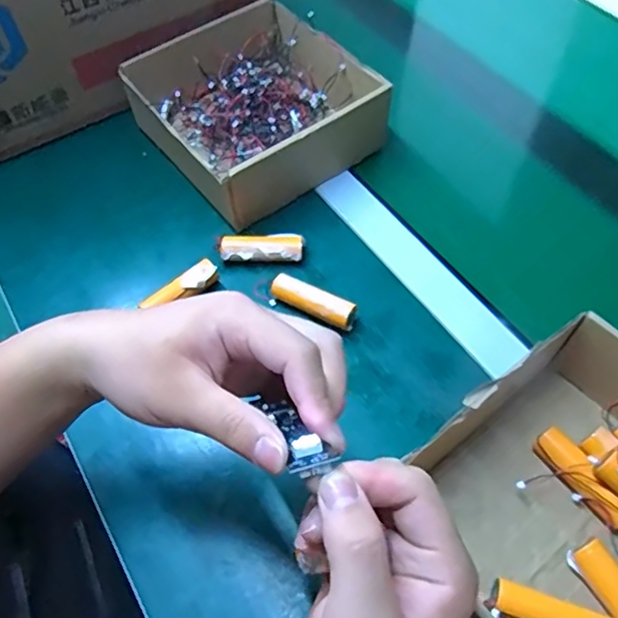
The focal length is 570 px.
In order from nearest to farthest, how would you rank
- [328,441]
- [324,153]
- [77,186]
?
1. [328,441]
2. [324,153]
3. [77,186]

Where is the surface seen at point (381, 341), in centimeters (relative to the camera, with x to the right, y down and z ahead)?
(5.8, 2.6, 46.5)

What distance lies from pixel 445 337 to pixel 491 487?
11.8cm

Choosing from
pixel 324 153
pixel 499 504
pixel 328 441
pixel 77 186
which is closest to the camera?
pixel 328 441

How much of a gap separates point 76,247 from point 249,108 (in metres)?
0.301

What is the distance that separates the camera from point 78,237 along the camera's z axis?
715 mm

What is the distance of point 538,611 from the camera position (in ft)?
1.103

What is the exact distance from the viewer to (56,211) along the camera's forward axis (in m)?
0.679

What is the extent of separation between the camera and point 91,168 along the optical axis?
657 millimetres

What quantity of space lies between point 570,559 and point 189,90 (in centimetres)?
54.2

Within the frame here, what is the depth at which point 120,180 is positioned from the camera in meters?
0.685

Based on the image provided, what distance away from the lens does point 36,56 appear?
20.89 inches

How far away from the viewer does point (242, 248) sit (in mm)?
496

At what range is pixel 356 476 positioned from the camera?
247mm

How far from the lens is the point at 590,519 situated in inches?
15.04

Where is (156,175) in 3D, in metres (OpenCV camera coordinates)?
(-0.187, -0.163, 0.697)

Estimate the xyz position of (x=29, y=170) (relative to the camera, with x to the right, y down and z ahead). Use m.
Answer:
(-0.309, -0.152, 0.622)

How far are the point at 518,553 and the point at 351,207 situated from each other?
0.342 m

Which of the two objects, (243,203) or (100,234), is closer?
(243,203)

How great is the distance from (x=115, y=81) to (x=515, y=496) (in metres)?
0.540

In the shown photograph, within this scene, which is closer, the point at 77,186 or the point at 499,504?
the point at 499,504

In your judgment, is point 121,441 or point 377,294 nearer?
point 121,441

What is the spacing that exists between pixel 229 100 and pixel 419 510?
46.9 centimetres
